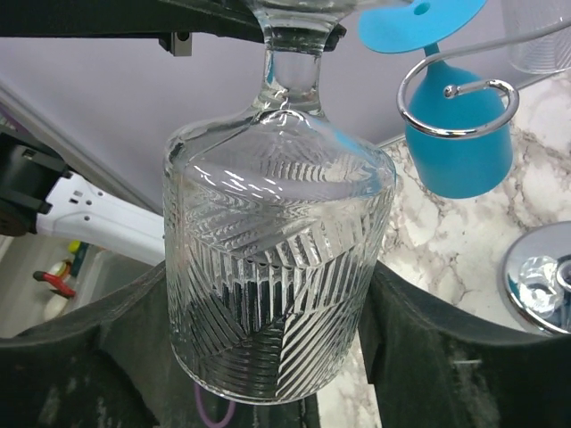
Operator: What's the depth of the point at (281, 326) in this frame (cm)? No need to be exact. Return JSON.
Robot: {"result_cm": 9}
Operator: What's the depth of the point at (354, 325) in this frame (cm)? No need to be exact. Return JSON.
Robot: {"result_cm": 11}
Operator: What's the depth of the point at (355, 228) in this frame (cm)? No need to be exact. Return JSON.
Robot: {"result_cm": 8}
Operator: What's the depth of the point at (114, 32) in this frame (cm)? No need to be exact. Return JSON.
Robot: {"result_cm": 11}
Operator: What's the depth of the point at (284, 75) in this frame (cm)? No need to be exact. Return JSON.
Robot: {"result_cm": 9}
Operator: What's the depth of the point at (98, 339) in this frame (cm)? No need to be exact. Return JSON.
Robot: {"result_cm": 7}
